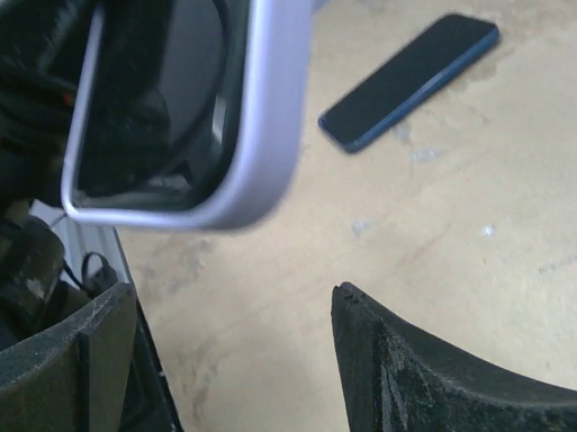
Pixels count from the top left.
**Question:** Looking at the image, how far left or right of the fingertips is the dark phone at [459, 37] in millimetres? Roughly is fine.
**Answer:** 177 to the right

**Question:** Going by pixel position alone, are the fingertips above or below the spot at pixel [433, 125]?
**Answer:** below

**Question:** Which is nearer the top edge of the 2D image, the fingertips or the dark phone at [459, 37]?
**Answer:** the dark phone at [459, 37]

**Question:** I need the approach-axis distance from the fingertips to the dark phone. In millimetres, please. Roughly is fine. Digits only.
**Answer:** 286

